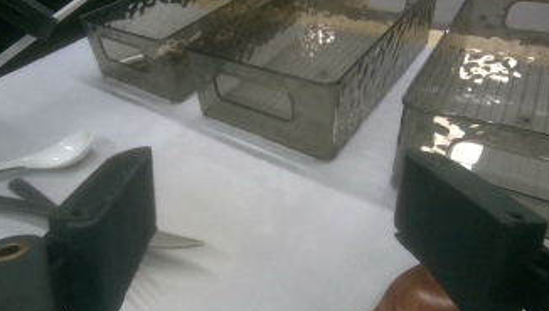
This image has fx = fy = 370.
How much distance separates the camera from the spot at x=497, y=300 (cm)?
7.6
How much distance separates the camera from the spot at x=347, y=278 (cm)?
23.7
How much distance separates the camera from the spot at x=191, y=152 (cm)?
33.6
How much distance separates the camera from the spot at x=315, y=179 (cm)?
30.2
